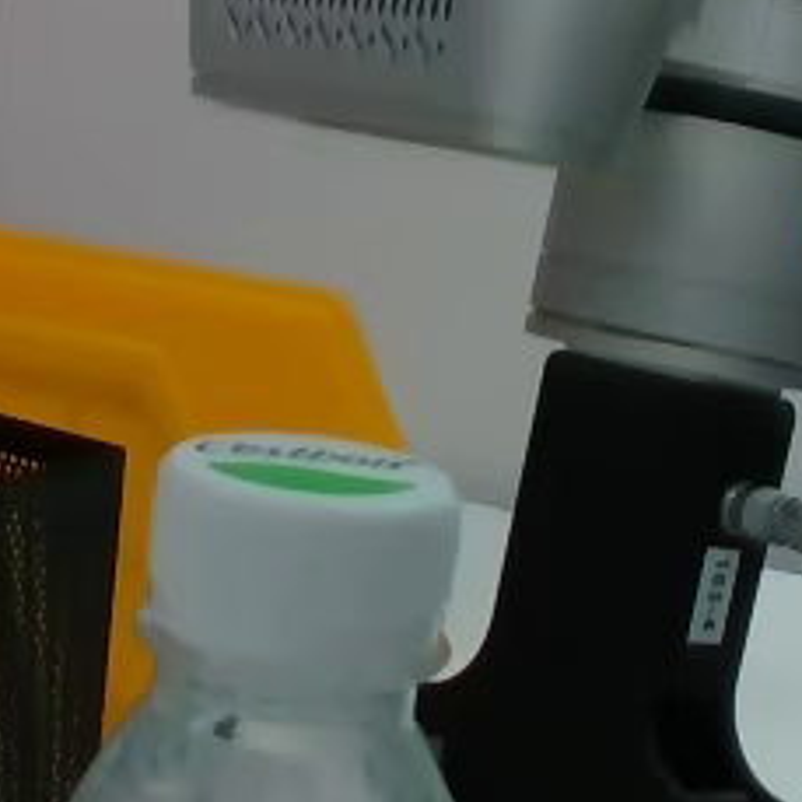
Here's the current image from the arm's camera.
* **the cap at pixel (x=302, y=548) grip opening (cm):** 3.0
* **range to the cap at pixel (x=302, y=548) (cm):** 20.5
